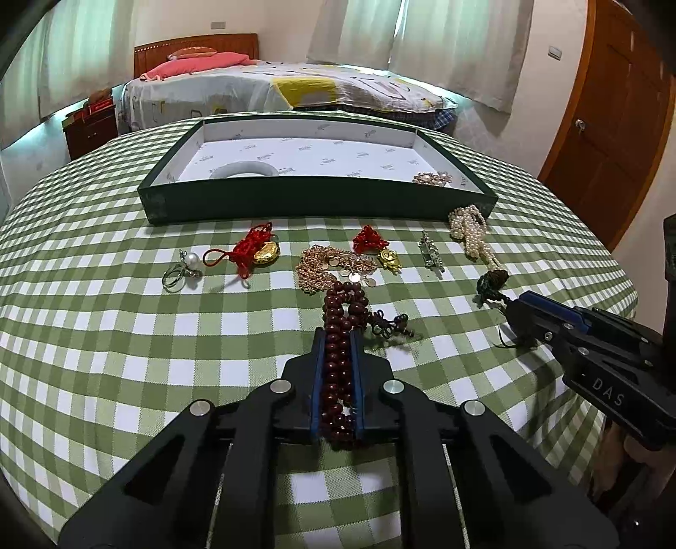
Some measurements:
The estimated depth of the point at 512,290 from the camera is 18.1 cm.
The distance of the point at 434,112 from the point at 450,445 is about 156.9 cm.
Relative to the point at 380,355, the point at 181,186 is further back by 2.6 cm.
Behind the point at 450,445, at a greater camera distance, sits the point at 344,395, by 3.5 cm.
